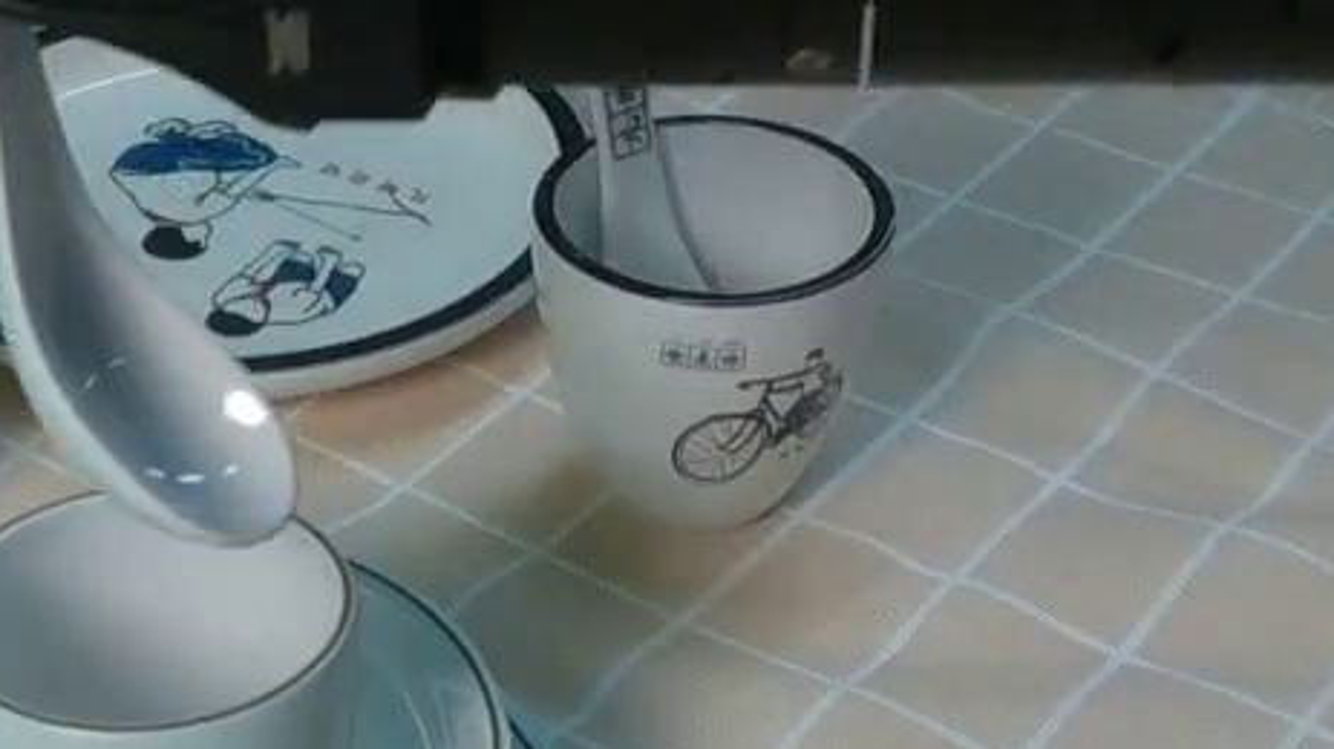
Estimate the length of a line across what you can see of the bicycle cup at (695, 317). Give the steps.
Real span ≈ 7.2 cm
Edges: (536, 282), (868, 355)
Span in pixels = √((868 − 536)² + (355 − 282)²) = 340 px
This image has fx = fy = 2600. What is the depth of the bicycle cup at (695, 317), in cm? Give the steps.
Depth = focal length × real span ÷ span in pixels = 2600 × 7.2 ÷ 340 = 55.1 cm
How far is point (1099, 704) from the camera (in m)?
0.549
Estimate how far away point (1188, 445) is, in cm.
61.6
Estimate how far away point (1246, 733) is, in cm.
54.0
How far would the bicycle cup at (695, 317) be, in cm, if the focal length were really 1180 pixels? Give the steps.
Depth = focal length × real span ÷ span in pixels = 1180 × 7.2 ÷ 340 = 25.0 cm
